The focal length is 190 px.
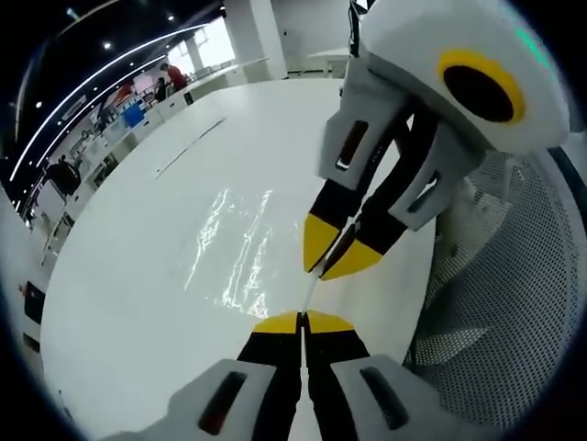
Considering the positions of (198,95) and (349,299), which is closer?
(349,299)

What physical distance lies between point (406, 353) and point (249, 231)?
23.1cm

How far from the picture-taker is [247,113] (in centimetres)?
50.8

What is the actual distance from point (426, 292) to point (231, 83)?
314.7cm

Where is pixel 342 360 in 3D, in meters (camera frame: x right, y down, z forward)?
(0.018, 0.054, 0.061)

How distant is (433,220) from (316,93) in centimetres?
52.2

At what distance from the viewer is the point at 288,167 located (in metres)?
0.306

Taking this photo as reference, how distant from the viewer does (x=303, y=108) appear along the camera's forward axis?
448 mm

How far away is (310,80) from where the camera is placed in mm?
641

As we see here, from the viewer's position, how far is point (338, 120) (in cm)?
8.8

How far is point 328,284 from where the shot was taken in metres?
0.189

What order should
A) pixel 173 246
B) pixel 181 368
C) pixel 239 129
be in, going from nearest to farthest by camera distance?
pixel 181 368
pixel 173 246
pixel 239 129

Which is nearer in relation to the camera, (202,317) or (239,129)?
(202,317)

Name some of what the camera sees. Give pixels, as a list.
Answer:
- grey mesh chair [500, 285]
- clear plastic zip bag [234, 250]
- white table [128, 294]

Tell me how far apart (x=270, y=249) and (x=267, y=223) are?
3.8 centimetres

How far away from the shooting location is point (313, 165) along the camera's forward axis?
0.978 ft

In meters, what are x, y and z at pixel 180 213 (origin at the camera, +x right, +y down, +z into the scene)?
(-0.206, -0.015, 0.296)

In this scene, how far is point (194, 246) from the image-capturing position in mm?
248
